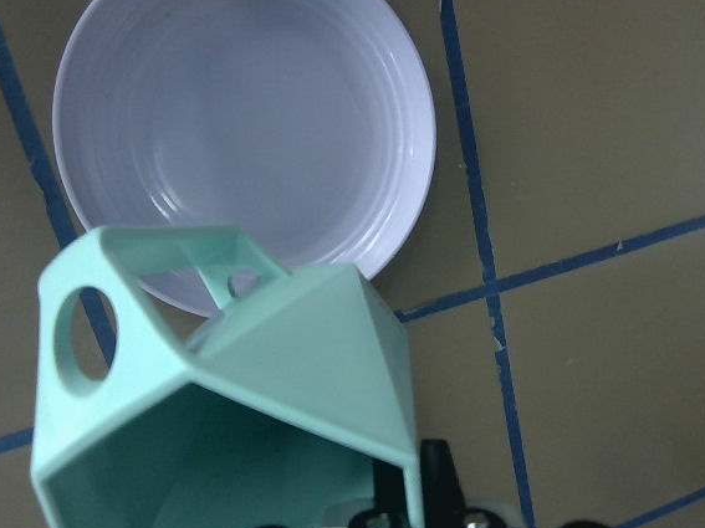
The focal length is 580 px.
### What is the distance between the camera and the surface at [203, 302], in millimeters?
Looks like 327 mm.

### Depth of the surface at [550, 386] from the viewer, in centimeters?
It's roughly 42.5 cm from the lens.

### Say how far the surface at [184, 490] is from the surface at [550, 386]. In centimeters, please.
Best guess: 32.6 cm.

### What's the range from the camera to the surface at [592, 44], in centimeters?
37.0 cm from the camera.

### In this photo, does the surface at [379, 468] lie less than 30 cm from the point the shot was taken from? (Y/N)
Y

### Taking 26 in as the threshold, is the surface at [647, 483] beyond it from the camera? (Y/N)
N

